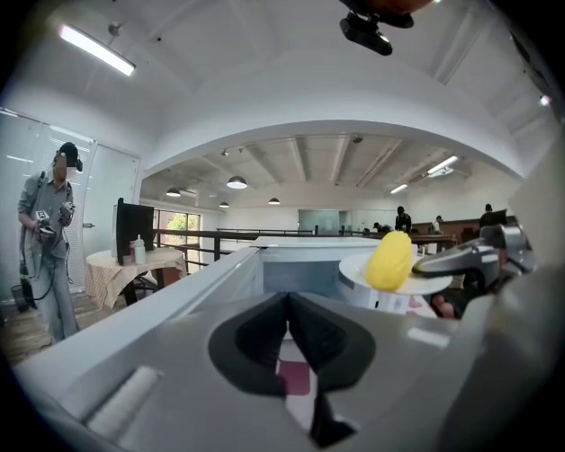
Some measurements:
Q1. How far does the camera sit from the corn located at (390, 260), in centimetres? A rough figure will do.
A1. Approx. 15 centimetres

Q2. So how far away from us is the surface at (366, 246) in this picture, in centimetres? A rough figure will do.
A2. Approx. 30 centimetres

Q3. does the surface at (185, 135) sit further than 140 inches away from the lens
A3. No

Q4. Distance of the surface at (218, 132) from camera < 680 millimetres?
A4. No

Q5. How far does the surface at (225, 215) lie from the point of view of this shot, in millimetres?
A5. Approx. 5297 millimetres

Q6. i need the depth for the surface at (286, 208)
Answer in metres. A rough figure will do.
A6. Approx. 4.89 metres

